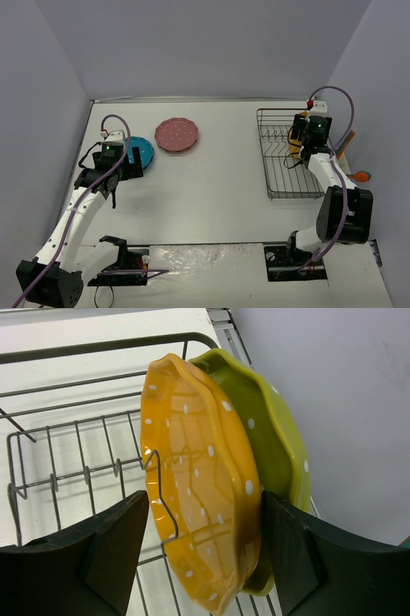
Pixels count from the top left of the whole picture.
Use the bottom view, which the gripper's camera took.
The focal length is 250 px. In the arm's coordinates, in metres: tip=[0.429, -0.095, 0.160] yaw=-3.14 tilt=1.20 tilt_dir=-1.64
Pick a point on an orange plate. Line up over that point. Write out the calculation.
Orange plate: at (198, 481)
Going straight down, the gripper lands at: (194, 507)
Offset right in the picture ≈ 0.001 m
Offset up in the picture ≈ 0.015 m
Picture right, in the arm's axes = (cos(yaw), sin(yaw)) = (cos(-3.14), sin(-3.14)) = (-1.000, -0.002)
Picture up, in the arm's axes = (-sin(yaw), cos(yaw)) = (0.002, -1.000)
Move = offset right × picture right + offset up × picture up = 0.001 × (-1.000, -0.002) + 0.015 × (0.002, -1.000) = (-0.001, -0.015) m
Target = tip + move = (0.429, -0.095) + (-0.001, -0.015) = (0.428, -0.110) m
Length of the move = √((-0.001)² + (-0.015)²) = 0.015 m
Lined up to begin with (within 0.02 m)? 0.015 < 0.02, so yes
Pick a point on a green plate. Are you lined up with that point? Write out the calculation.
Green plate: at (275, 436)
Going straight down, the gripper lands at: (194, 507)
Offset right in the picture ≈ 0.036 m
Offset up in the picture ≈ 0.028 m
Picture right, in the arm's axes = (cos(yaw), sin(yaw)) = (cos(-3.14), sin(-3.14)) = (-1.000, -0.002)
Picture up, in the arm's axes = (-sin(yaw), cos(yaw)) = (0.002, -1.000)
Move = offset right × picture right + offset up × picture up = 0.036 × (-1.000, -0.002) + 0.028 × (0.002, -1.000) = (-0.036, -0.028) m
Target = tip + move = (0.429, -0.095) + (-0.036, -0.028) = (0.393, -0.123) m
Length of the move = √((-0.036)² + (-0.028)²) = 0.046 m
Lined up (within 0.02 m)? 0.046 ≥ 0.02, so no
